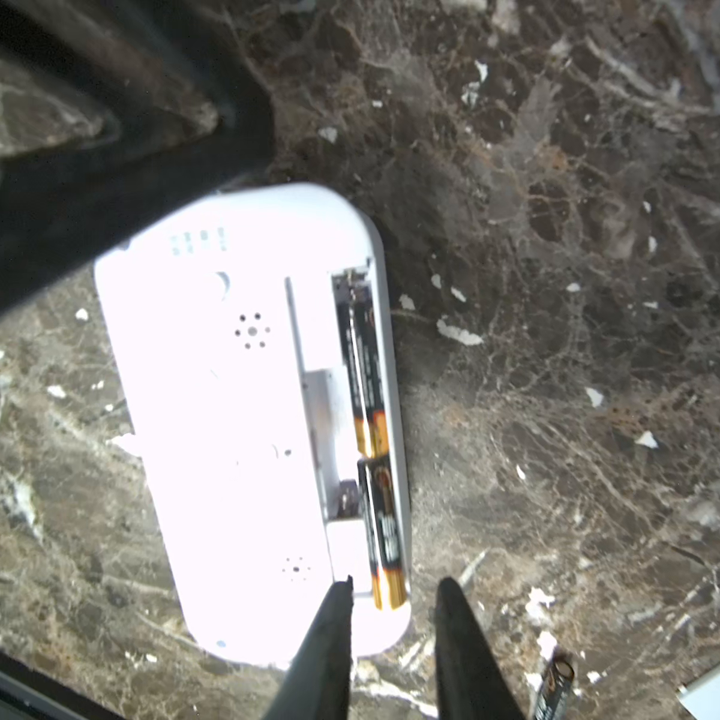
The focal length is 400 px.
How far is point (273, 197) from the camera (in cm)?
10.1
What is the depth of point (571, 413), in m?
0.159
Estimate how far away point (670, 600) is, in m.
0.177
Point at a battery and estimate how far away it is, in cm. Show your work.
Location: (383, 536)
Endpoints: (372, 460), (392, 609)
Apparent size = √((392 - 372)² + (609 - 460)²) = 150 px
Real size ≈ 4.4 cm
Distance = focal length · real size / apparent size = 400 · 4.4 / 150 = 11.7 cm
